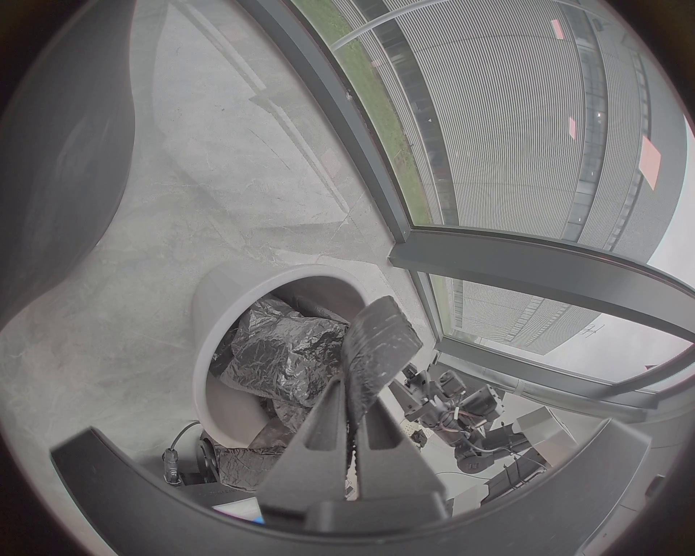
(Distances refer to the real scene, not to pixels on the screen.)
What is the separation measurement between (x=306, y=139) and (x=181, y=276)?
1.263ft

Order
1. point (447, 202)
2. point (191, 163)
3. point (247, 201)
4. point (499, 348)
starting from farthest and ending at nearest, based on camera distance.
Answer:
point (499, 348)
point (447, 202)
point (247, 201)
point (191, 163)

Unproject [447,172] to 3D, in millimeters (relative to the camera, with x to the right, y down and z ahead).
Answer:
(291, -312, 464)

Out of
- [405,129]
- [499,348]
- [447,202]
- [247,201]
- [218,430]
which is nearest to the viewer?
[218,430]

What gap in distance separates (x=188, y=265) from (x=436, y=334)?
1.766 m

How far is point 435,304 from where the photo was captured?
1196mm

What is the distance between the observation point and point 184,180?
22.4 centimetres

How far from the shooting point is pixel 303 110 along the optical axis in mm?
339

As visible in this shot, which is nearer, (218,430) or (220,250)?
(218,430)

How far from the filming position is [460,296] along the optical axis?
1.020m

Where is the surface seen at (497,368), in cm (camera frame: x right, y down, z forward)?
(135.3, 80.2, 131.6)

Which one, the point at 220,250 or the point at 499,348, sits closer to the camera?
the point at 220,250

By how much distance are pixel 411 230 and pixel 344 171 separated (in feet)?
1.232

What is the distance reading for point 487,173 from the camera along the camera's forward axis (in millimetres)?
398

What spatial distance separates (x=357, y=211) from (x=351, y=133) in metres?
0.219

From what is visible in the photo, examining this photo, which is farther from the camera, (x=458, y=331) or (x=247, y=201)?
(x=458, y=331)

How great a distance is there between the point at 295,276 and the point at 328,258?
34.8 cm

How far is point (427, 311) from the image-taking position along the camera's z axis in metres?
1.193

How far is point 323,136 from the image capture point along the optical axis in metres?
0.398

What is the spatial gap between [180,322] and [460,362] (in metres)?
2.268

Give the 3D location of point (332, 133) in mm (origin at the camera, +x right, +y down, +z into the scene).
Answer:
(-39, -379, 412)

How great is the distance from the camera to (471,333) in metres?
1.397

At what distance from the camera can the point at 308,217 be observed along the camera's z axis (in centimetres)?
42.7
